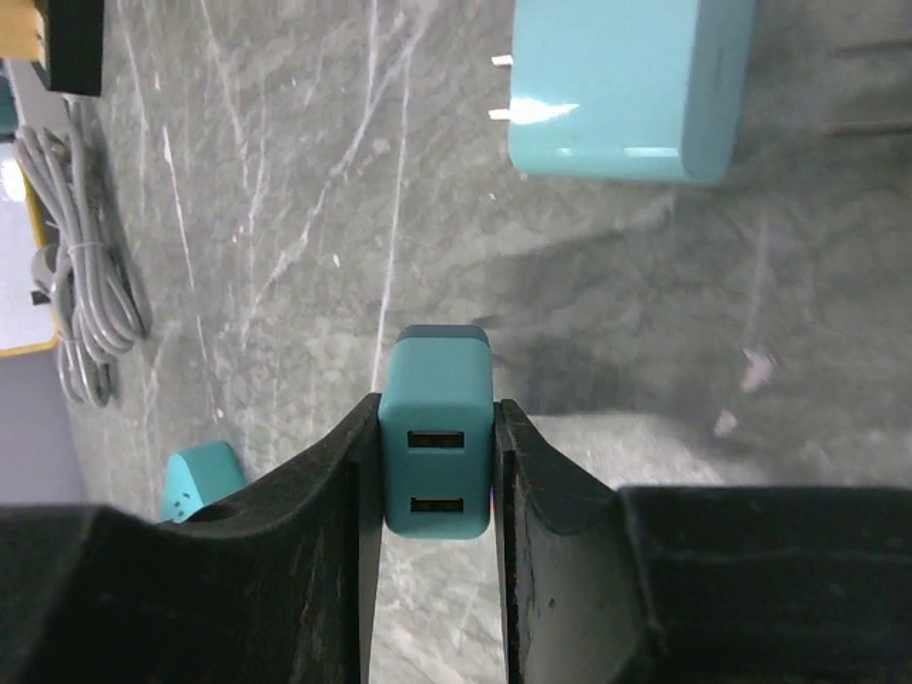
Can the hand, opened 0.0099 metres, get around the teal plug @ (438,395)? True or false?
False
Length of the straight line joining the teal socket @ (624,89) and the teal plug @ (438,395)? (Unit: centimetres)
7.3
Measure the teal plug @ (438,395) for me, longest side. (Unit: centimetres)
5.4
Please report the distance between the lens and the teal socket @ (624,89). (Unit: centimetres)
10.6
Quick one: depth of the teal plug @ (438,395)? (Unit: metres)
0.124
